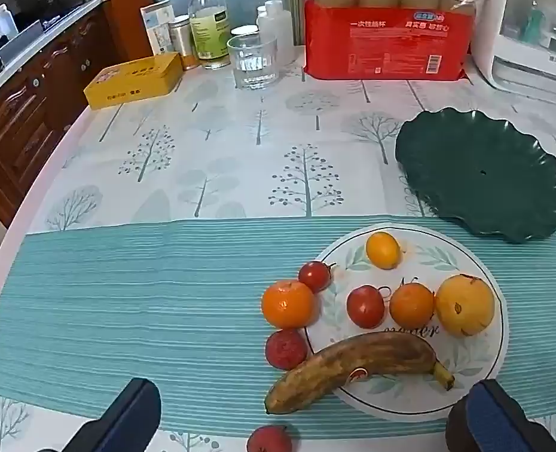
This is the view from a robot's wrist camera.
**Camera-to-spot at pixel (46, 77) range?**
Maybe 137.8 centimetres.

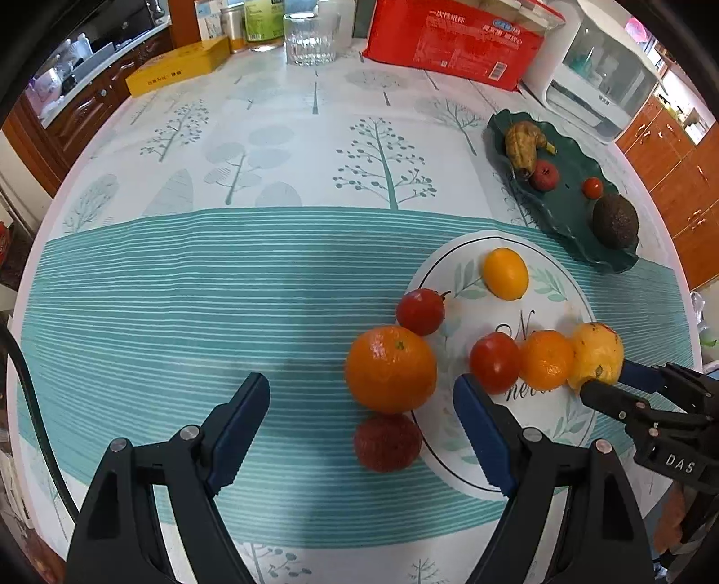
**Camera-to-spot at pixel (524, 117) range?**
Maybe 25.6 centimetres.

